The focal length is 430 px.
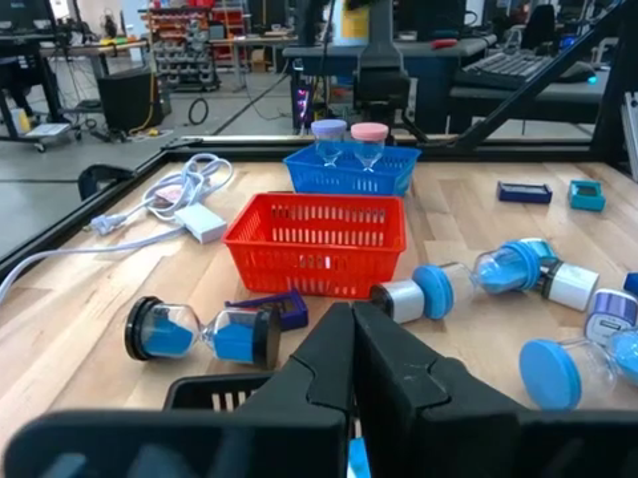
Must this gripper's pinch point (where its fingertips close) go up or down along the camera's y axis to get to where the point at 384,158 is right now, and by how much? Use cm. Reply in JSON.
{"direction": "up", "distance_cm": 12.5}

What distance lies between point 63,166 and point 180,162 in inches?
131.11

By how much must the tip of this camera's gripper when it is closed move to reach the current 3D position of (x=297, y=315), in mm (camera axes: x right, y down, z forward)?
(-26, 40, 227)

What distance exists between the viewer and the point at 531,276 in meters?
0.36

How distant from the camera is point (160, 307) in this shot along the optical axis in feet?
1.02

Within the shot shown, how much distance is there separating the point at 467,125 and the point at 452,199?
49.6 centimetres

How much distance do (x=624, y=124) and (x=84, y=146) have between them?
4311 millimetres

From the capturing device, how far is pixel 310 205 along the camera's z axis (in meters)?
0.45

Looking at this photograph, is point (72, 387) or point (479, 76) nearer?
point (72, 387)

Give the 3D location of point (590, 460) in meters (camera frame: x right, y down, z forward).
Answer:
(0.023, 0.019, 0.036)

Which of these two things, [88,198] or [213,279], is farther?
[88,198]

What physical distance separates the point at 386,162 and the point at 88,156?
3.85 meters

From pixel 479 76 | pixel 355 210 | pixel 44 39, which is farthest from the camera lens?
pixel 44 39

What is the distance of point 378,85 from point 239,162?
0.26 metres

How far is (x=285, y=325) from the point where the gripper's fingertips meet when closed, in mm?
235

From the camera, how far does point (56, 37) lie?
358.4 cm

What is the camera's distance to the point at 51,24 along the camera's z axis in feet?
11.67

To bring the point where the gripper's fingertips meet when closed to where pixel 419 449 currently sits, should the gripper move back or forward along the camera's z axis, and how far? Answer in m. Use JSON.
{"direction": "back", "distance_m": 0.051}

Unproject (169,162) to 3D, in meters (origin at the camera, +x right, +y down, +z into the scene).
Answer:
(-0.260, -0.133, 0.744)

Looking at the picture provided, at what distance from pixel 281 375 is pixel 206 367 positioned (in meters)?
0.26

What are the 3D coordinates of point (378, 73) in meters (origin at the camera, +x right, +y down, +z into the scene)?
(0.089, -0.250, 0.652)

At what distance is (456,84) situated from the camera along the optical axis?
981mm

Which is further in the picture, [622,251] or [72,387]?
[622,251]

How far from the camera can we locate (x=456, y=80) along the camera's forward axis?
97.7 centimetres

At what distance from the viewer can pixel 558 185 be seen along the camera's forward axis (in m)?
0.61

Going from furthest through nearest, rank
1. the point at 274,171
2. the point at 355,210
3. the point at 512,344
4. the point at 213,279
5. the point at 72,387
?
the point at 274,171 → the point at 355,210 → the point at 213,279 → the point at 512,344 → the point at 72,387

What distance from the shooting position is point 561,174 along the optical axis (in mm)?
645
